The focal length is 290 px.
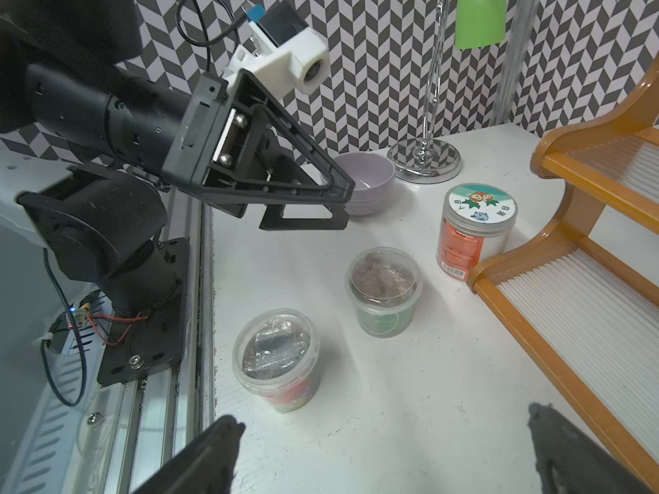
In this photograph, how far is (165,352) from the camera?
31.3 centimetres

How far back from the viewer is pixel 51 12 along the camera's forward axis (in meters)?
0.19

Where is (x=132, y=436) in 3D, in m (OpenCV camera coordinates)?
(-0.167, 0.151, 0.269)

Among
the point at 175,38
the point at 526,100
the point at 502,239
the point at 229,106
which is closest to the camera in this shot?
the point at 229,106

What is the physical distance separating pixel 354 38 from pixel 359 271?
463mm

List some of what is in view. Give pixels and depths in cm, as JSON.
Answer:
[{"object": "seed container", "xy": [383, 293], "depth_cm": 27.9}]

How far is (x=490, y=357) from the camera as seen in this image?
0.923 feet

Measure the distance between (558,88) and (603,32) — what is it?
0.11 meters

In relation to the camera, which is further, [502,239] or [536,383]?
[502,239]

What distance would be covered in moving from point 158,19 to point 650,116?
648 millimetres

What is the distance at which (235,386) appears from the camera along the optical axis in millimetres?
291

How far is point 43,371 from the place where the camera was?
1.045 ft

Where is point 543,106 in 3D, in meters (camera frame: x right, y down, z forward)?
(0.472, -0.289, 0.604)

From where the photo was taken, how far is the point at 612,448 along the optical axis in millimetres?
207

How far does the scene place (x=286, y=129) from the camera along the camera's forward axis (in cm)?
18.0

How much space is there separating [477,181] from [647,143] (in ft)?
0.89

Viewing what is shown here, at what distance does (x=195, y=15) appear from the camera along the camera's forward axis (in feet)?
1.60

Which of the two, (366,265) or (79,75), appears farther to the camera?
(366,265)
